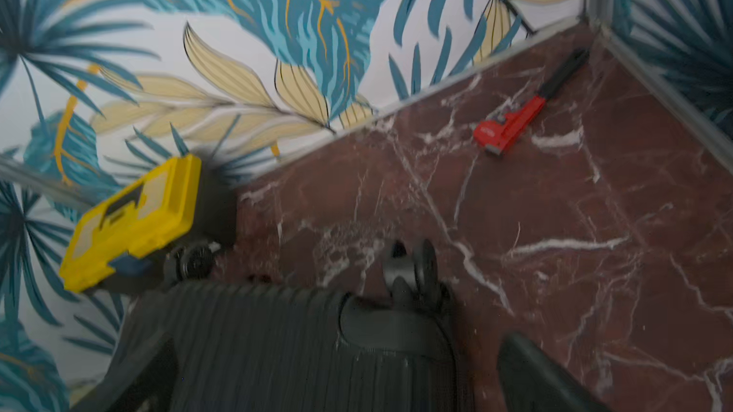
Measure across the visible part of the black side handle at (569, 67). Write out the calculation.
Actual span ≈ 10.1 cm
Edge pixels: (542, 97), (587, 49)
Span in pixels = √((587 - 542)² + (97 - 49)²) = 66 px
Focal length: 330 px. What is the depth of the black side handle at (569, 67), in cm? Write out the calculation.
Distance from the camera = focal length × actual span / span in pixels = 330 × 10.1 / 66 = 50.5 cm
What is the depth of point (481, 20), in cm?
59.9
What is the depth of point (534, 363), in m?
0.080
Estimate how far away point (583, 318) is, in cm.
36.9
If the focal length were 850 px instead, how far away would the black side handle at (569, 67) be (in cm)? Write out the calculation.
Distance from the camera = focal length × actual span / span in pixels = 850 × 10.1 / 66 = 130.1 cm
